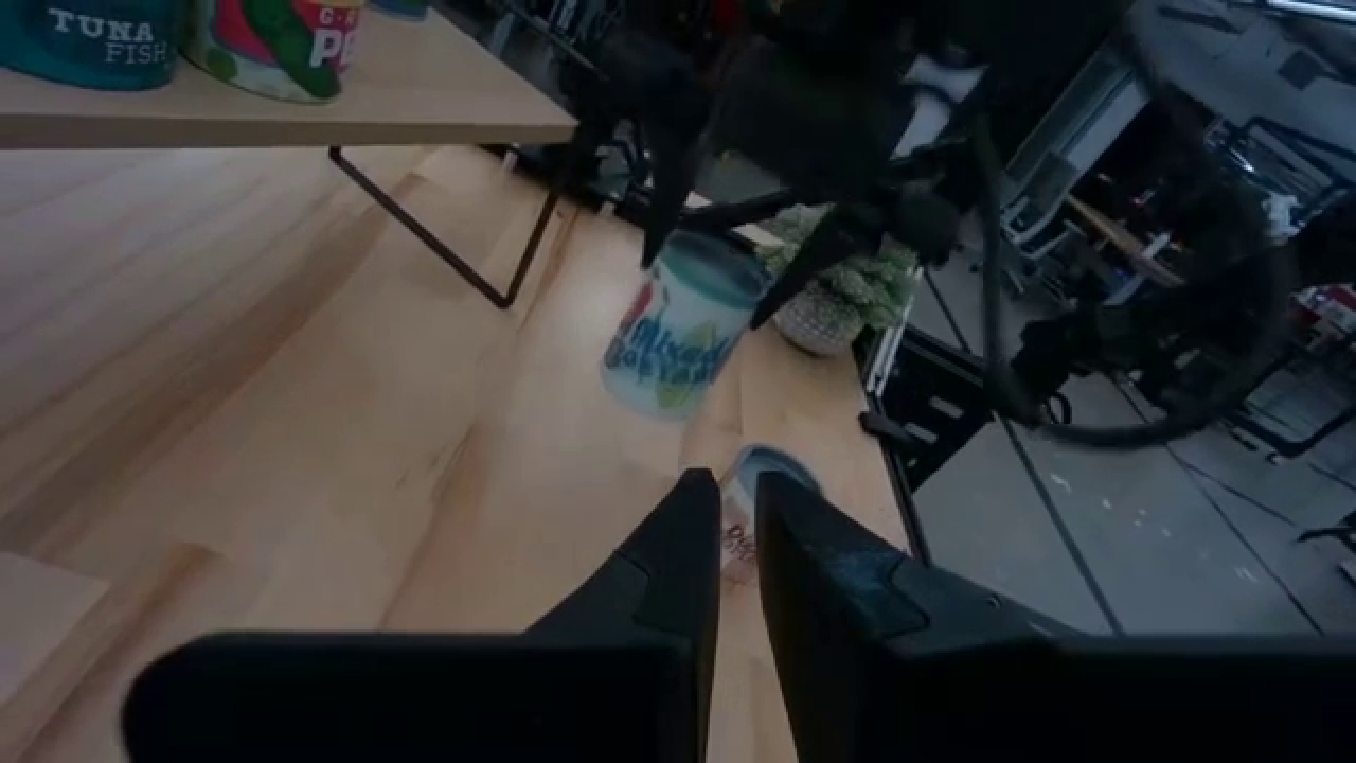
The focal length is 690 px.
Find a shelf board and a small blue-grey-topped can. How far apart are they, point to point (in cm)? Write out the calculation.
Shelf board: pixel (431, 94), depth ≈ 34.7 cm
Small blue-grey-topped can: pixel (685, 321), depth ≈ 34.2 cm
Difference in the image plane ≈ 17.4 cm
Depth difference = 34.7 - 34.2 = 0.5 cm
Distance = √(difference in the image plane² + depth difference²) = √(17.4² + 0.5²) = 17.4 cm
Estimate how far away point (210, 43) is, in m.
0.26
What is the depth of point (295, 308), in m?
0.40
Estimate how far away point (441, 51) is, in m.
0.40
